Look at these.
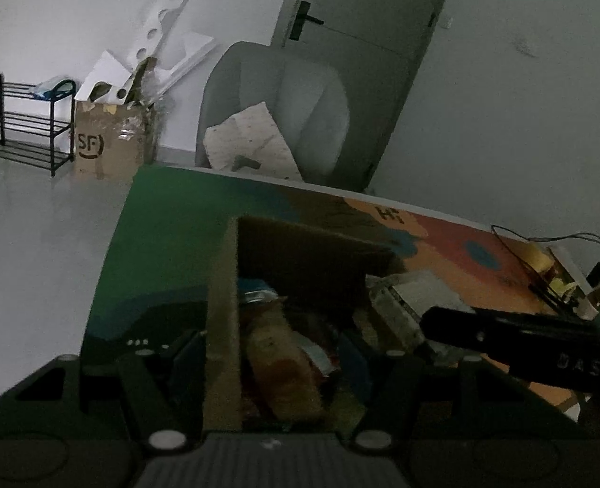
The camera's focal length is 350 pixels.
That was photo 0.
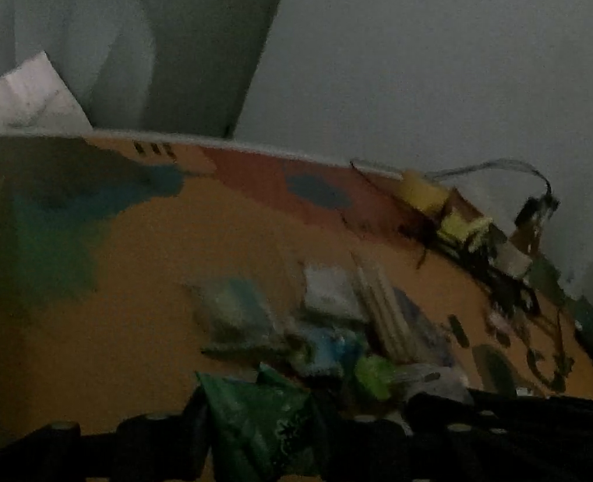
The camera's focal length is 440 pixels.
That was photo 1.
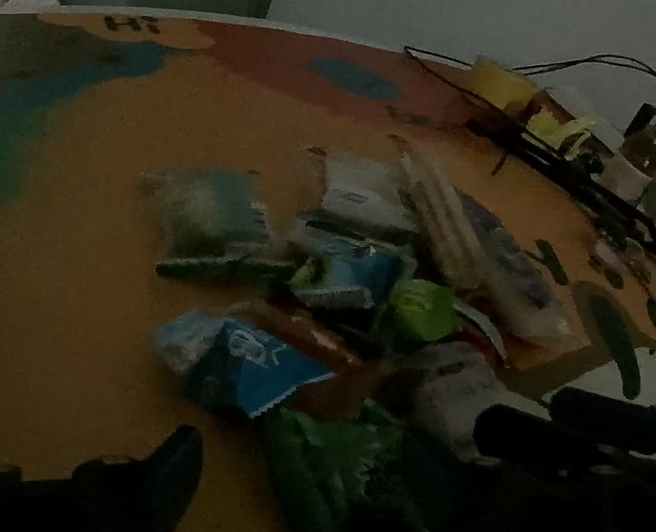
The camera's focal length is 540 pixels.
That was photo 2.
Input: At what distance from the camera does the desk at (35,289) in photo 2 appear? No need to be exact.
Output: 19 centimetres
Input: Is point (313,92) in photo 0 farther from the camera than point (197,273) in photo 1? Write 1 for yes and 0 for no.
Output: 1
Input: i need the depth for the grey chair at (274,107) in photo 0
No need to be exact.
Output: 107 centimetres
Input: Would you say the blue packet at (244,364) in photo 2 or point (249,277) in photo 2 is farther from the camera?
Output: point (249,277) in photo 2
